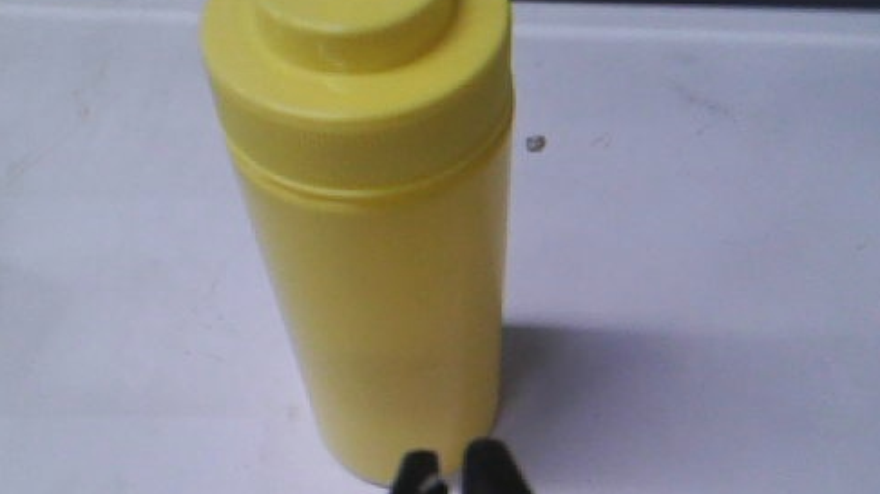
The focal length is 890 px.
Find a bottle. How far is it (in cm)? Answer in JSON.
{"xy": [355, 33], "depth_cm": 15.1}
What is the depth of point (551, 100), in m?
0.387
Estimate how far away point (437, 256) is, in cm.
18.2
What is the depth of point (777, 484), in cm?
28.4
